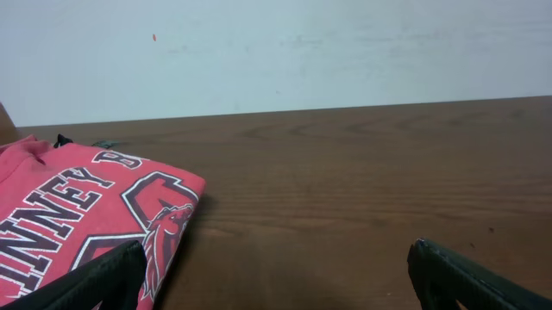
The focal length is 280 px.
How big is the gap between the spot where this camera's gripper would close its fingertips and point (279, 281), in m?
0.192

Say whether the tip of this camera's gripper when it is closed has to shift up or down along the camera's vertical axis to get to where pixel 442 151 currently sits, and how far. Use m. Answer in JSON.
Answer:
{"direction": "up", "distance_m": 0.039}

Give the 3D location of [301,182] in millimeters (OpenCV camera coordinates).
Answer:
(33, 39, 396)

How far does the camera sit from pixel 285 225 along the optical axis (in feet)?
1.079

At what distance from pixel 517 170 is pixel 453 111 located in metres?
0.210

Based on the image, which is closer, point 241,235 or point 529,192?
point 241,235

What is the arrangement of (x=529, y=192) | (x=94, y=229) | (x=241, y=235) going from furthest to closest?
1. (x=529, y=192)
2. (x=241, y=235)
3. (x=94, y=229)

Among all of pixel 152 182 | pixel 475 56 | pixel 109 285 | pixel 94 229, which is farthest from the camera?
pixel 475 56

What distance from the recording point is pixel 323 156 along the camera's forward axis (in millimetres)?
454

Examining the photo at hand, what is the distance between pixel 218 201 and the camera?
0.371 metres

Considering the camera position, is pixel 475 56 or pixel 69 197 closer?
pixel 69 197

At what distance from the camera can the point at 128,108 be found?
606mm

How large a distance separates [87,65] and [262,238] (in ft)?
1.709

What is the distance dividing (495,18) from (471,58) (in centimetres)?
7.9

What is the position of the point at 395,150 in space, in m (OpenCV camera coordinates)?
(0.192, -0.009, 0.459)

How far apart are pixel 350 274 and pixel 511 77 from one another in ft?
2.005

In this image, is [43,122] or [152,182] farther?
[43,122]

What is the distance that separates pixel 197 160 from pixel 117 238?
23.3cm

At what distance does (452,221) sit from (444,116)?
312 mm

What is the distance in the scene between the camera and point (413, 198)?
35.7cm

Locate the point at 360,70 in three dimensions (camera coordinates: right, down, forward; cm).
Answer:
(16.9, -17.7, 57.9)

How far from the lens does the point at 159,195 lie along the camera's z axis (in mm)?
276

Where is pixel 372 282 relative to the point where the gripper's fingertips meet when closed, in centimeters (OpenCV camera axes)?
(8.9, 8.5, 16.6)

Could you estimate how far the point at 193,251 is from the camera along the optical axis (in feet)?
0.989

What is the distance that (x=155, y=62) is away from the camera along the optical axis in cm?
56.0

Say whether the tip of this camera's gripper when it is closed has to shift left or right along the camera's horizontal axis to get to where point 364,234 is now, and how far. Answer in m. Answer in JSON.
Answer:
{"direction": "right", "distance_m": 0.097}

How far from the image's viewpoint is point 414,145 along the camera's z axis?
1.531ft
